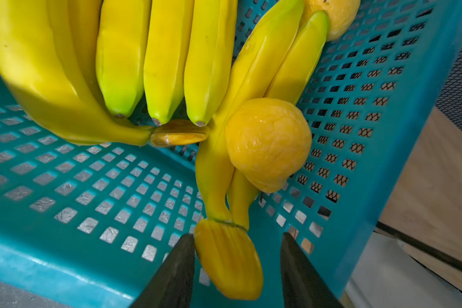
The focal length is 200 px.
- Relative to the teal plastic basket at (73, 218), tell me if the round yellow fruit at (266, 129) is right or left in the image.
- Right.
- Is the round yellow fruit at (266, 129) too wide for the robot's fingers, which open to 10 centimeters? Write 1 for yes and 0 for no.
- 0
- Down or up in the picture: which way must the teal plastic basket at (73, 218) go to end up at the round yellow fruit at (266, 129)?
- Up.
